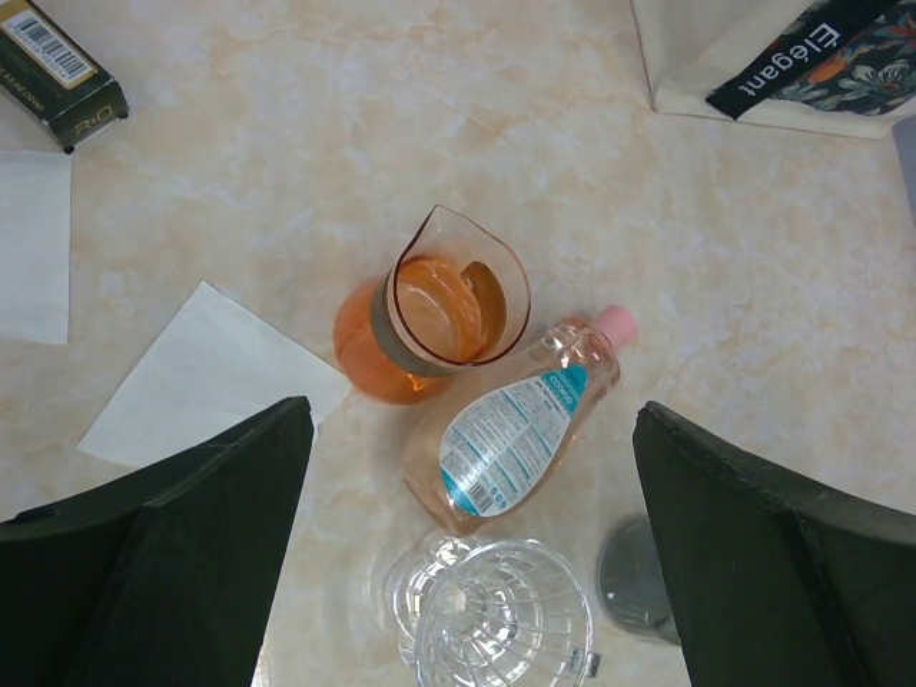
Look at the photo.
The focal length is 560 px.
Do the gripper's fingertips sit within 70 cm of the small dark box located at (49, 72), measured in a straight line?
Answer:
Yes
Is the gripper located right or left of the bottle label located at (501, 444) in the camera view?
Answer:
left
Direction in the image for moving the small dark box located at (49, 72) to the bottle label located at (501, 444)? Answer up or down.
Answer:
down
